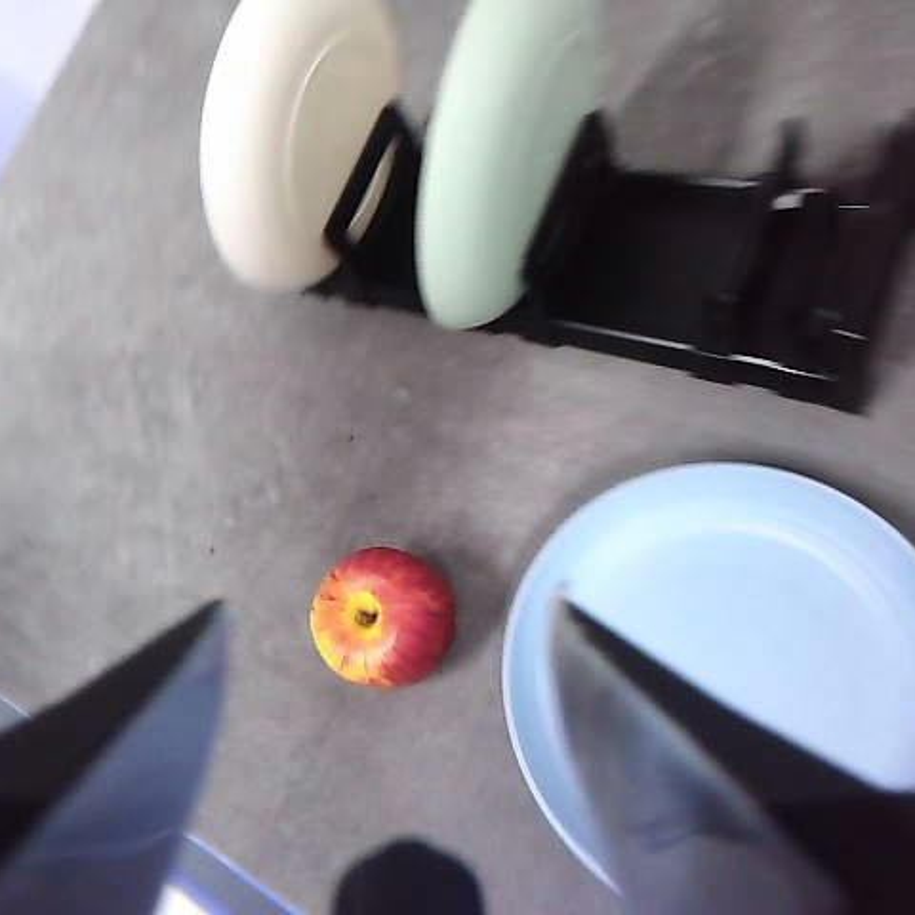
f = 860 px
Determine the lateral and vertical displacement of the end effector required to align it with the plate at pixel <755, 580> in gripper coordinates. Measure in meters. Go 0.173m to the right and 0.134m down.
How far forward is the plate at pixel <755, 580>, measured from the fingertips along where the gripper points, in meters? Estimated 0.248m.
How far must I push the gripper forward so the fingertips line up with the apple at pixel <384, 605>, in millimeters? 260mm along the approach axis.
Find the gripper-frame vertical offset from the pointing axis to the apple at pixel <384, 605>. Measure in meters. Go 0.155m down.
